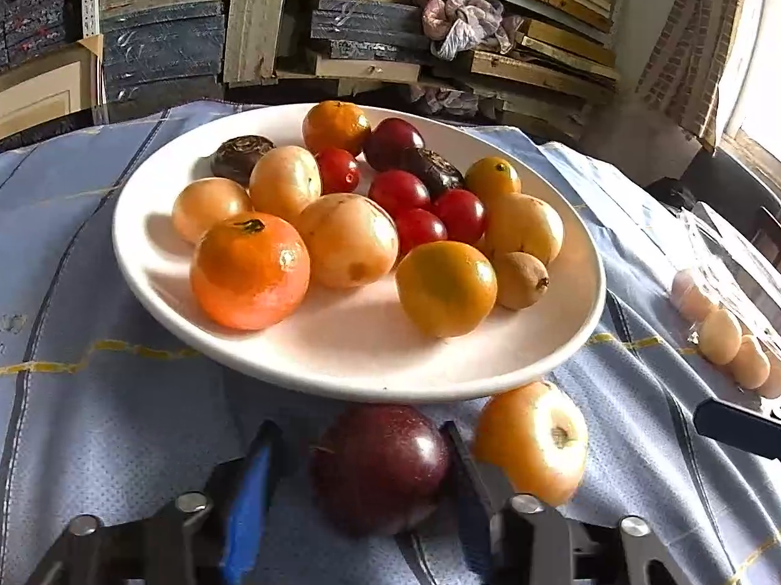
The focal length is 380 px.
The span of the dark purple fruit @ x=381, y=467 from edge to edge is 3.7 cm.
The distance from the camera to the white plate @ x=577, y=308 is 15.3 cm.
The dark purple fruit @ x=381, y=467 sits 9.1 cm from the camera.
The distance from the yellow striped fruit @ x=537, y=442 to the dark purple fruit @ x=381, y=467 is 5.0 cm.
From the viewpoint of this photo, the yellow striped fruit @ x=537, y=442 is 10.4 cm away.
